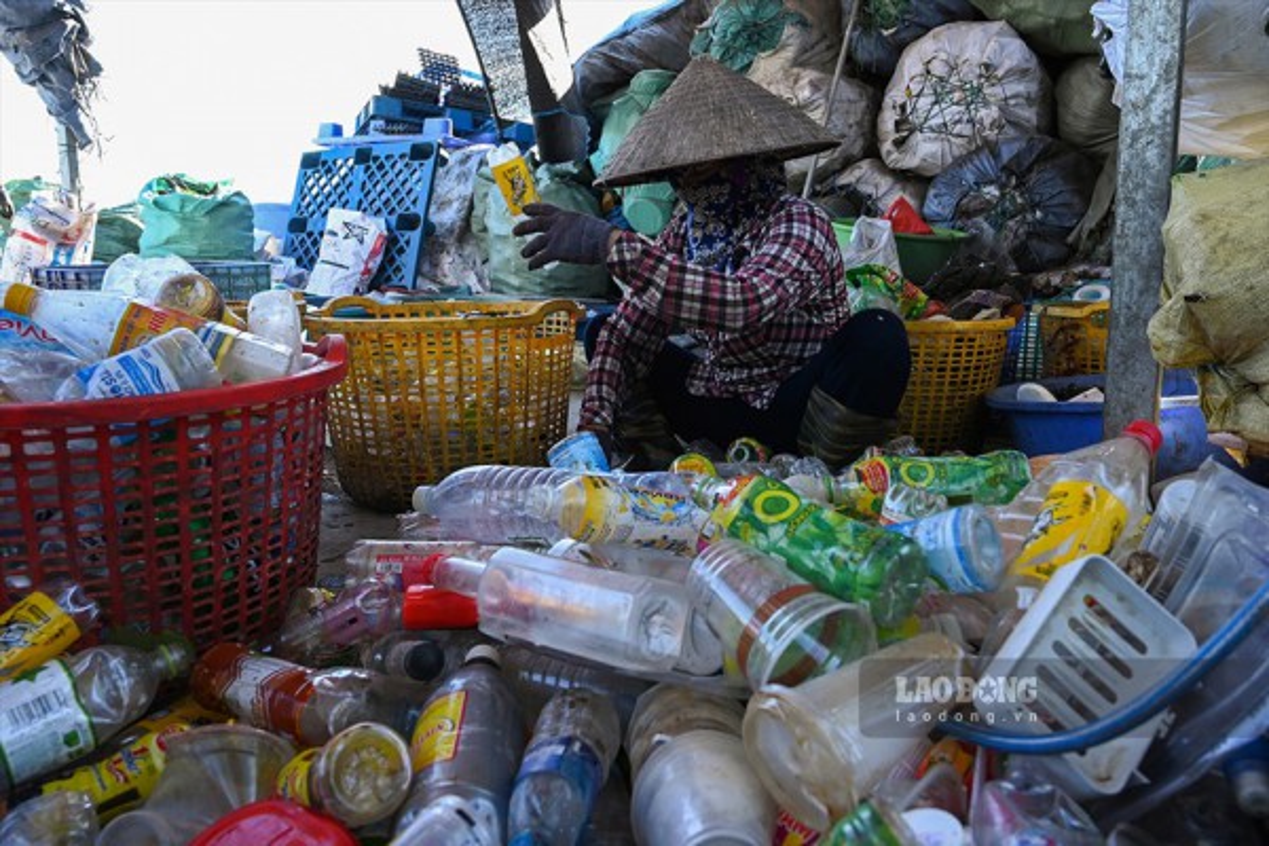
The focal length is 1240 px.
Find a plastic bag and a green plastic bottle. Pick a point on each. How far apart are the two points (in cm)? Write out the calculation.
Plastic bag: at (1016, 197), depth: about 355.7 cm
Green plastic bottle: at (821, 544), depth: about 148.6 cm
Difference across the image: about 117.9 cm
Depth difference = 355.7 - 148.6 = 207.1 cm
Distance = sqrt(difference across the image^2 + depth difference^2) = sqrt(117.9^2 + 207.1^2) = 238.3 cm
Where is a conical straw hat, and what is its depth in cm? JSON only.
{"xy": [711, 127], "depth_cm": 232.5}
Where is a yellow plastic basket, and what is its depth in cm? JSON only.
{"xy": [443, 390], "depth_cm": 229.5}
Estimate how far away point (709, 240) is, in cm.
241.4
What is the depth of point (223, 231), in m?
4.448
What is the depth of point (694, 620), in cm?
145.2
